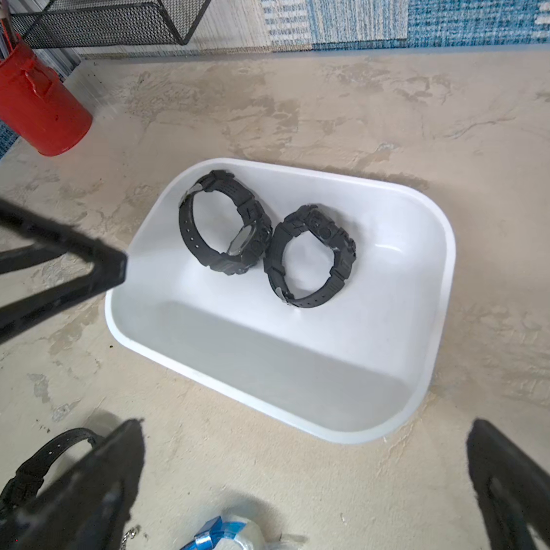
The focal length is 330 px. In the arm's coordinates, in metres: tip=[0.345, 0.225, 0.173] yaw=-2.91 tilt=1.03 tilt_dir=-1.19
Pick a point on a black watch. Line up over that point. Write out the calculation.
Black watch: at (232, 262)
Spot straight below the gripper: (362, 462)
Gap right in the picture ≈ -0.092 m
Gap up in the picture ≈ 0.133 m
Picture right, in the arm's axes = (cos(yaw), sin(yaw)) = (cos(-2.91), sin(-2.91)) = (-0.973, -0.230)
Picture up, in the arm's axes = (-sin(yaw), cos(yaw)) = (0.230, -0.973)
Move = gap right × picture right + gap up × picture up = -0.092 × (-0.973, -0.230) + 0.133 × (0.230, -0.973) = (0.120, -0.108) m
Target = tip + move = (0.345, 0.225) + (0.120, -0.108) = (0.465, 0.117) m
Distance to move = √(0.120² + (-0.108)²) = 0.161 m
Lined up to begin with (within 0.02 m)? 0.161 ≥ 0.02, so no
